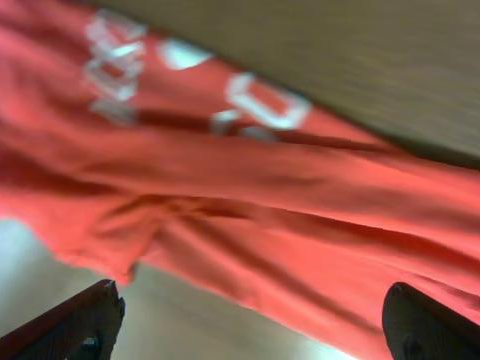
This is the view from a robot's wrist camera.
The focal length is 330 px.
**Would the hand remain short of the fabric seen at (x=167, y=165) following a 440 mm forward move along its axis?**
No.

**How far laterally do the gripper fingers have to travel to be aligned with the fabric seen at (x=167, y=165)? Reply in plain English.**
Looks like 71 mm left.

